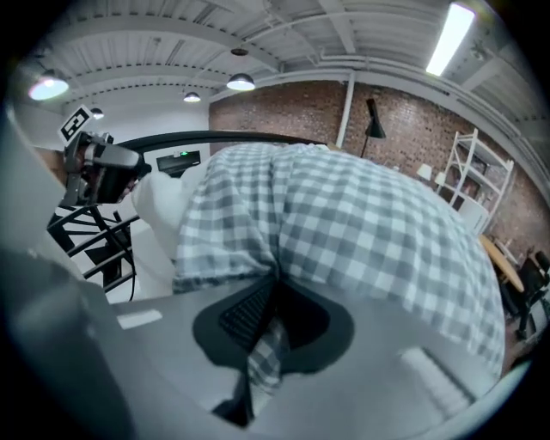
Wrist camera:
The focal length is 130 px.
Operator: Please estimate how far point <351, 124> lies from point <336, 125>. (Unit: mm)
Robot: approximately 303 millimeters
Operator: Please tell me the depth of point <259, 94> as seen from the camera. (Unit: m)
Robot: approximately 2.959 meters
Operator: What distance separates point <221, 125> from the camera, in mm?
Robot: approximately 4489 millimeters
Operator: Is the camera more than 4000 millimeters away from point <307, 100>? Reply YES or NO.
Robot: NO
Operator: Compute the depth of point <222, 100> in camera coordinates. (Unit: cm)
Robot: approximately 393.6 centimeters
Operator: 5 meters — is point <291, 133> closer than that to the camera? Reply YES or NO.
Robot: YES
